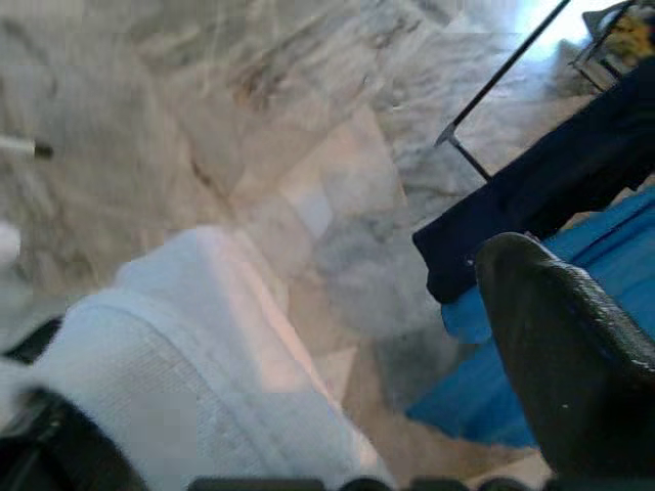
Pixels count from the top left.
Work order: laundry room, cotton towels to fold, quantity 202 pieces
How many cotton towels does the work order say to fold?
202 pieces
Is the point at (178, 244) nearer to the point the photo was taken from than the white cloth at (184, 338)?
No.
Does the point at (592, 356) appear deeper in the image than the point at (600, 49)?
No.
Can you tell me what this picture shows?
A slightly blurry downward view of a shiny stone-like floor, with white fabric at the lower left, blue and navy fabric on the right, and dark gripper parts at the edges.
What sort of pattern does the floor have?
It has a marbled pattern with darker veins and blotches in grey and brown.
